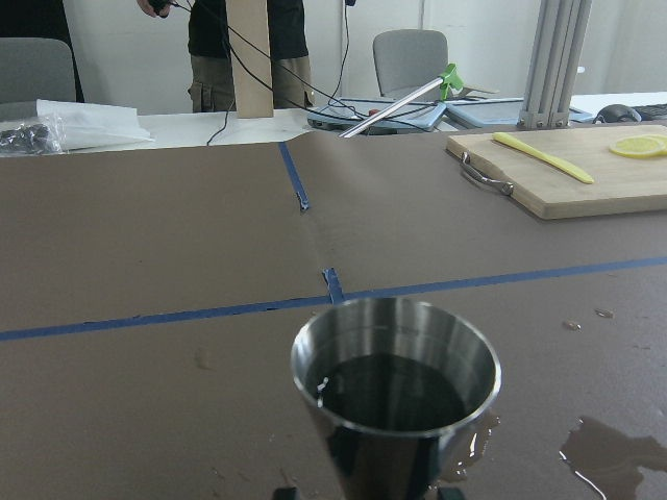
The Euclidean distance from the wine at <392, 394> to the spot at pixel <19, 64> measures 228 cm.
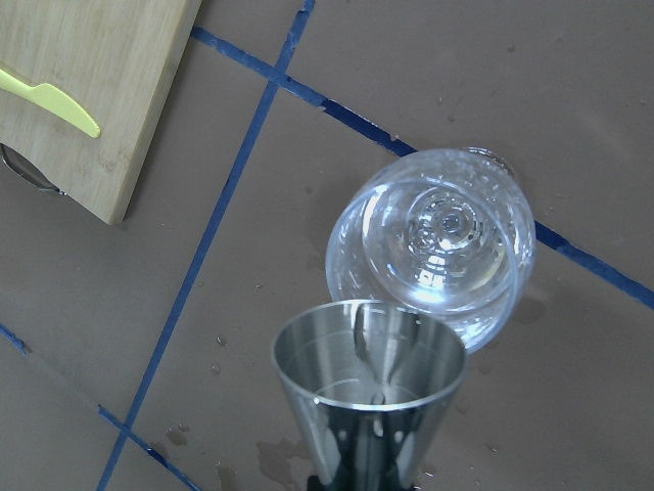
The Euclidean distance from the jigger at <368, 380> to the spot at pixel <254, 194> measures 22 cm.
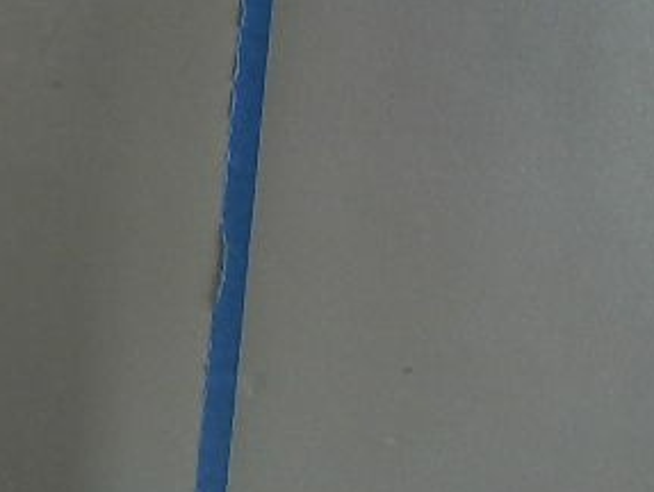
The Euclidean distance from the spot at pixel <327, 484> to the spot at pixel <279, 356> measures 4 cm.
